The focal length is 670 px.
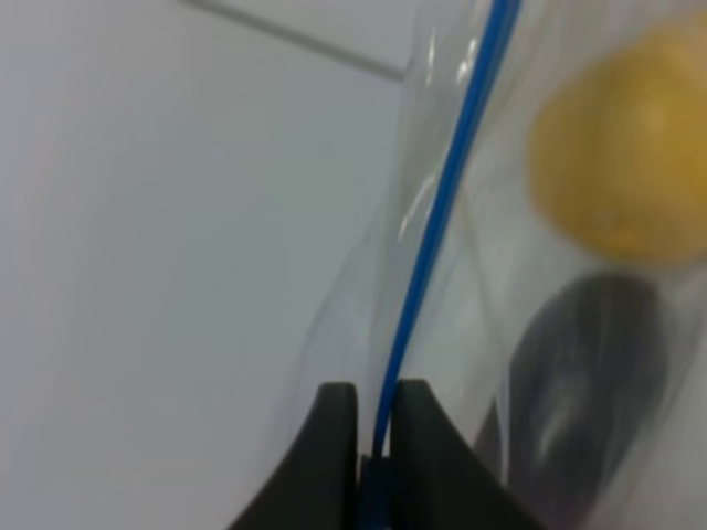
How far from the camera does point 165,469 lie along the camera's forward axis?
42.1cm

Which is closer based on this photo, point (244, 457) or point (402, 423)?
point (402, 423)

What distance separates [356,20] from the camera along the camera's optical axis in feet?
1.55

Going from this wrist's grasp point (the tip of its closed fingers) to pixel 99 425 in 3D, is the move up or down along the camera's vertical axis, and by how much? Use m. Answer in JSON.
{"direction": "down", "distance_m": 0.068}

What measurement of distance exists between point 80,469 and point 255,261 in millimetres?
167

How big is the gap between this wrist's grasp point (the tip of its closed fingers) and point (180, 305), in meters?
0.34

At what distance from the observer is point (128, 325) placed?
0.43 meters

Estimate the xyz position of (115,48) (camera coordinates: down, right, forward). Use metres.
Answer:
(-0.149, -0.165, 0.457)

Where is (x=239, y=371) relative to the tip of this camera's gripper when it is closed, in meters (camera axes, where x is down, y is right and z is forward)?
(0.037, -0.082, 0.314)

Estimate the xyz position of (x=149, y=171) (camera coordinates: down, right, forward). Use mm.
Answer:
(-65, -140, 449)

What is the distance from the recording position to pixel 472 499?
8.3 centimetres

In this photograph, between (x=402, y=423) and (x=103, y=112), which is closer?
(x=402, y=423)

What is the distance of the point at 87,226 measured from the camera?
1.439 feet

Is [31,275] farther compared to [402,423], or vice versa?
[31,275]

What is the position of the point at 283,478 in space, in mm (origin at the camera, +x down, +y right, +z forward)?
(28, -10, 89)

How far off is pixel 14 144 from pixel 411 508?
42.1 cm

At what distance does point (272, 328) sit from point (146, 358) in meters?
0.08

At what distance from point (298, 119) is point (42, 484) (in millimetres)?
283

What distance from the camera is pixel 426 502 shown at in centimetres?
8.4

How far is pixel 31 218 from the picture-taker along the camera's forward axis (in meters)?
0.43

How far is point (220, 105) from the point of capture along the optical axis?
459 millimetres

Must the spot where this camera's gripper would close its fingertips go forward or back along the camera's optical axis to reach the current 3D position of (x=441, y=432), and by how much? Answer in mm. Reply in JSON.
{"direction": "back", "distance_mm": 24}

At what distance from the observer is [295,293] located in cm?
44.9

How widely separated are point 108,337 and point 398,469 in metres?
0.36

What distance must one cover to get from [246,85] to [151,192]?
9.8 centimetres
